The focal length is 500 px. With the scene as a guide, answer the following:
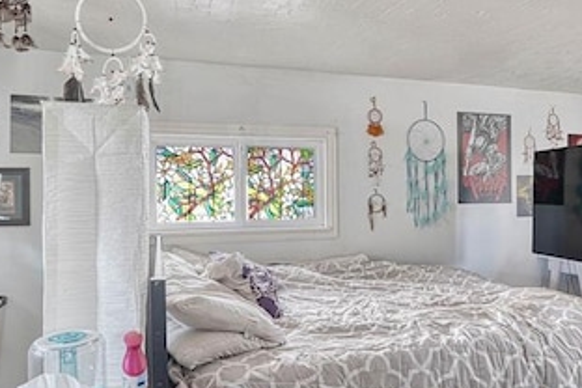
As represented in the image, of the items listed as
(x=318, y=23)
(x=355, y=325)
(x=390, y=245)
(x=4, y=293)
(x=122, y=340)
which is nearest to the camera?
(x=122, y=340)

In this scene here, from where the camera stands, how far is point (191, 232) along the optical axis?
356cm

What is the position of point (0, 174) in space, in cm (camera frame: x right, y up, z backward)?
(-175, 12, -321)

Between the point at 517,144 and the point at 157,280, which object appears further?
the point at 517,144

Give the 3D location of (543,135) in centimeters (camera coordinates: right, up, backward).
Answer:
(229, 53, -432)

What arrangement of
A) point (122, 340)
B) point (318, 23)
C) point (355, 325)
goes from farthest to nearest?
point (318, 23) > point (355, 325) > point (122, 340)

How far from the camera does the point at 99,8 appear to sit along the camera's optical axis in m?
2.45

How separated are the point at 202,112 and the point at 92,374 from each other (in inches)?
99.9

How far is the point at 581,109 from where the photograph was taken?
4445 millimetres

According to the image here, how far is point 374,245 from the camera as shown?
12.8 feet

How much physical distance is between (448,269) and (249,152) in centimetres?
167

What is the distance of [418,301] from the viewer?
2610 mm

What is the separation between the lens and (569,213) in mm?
3185

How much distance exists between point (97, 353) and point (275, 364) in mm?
677

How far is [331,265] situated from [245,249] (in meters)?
0.63

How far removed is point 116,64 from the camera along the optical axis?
4.97 ft

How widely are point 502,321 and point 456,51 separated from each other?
6.00 ft

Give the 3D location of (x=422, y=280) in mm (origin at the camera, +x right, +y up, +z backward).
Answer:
(891, -577, -3295)

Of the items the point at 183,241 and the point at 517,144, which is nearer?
the point at 183,241

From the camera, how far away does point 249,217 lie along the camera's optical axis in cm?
371

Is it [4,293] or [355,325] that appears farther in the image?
[4,293]

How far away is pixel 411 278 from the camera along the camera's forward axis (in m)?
3.36

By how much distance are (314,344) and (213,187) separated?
192 centimetres
